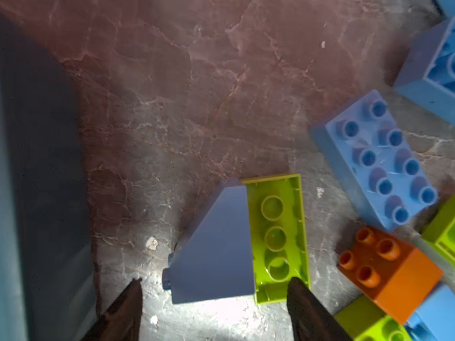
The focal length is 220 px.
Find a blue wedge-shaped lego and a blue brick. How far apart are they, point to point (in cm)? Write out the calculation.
Blue wedge-shaped lego: at (209, 270), depth ≈ 10.1 cm
Blue brick: at (361, 142), depth ≈ 11.3 cm
Gap in the image plane ≈ 9.5 cm
Depth gap = 11.3 - 10.1 = 1.2 cm
Total distance = sqrt(gap in the image plane^2 + depth gap^2) = sqrt(9.5^2 + 1.2^2) = 9.6 cm
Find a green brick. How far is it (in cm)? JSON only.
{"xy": [275, 197], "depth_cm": 12.0}
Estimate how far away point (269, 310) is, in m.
0.136
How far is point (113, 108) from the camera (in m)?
0.126
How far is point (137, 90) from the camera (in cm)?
12.6
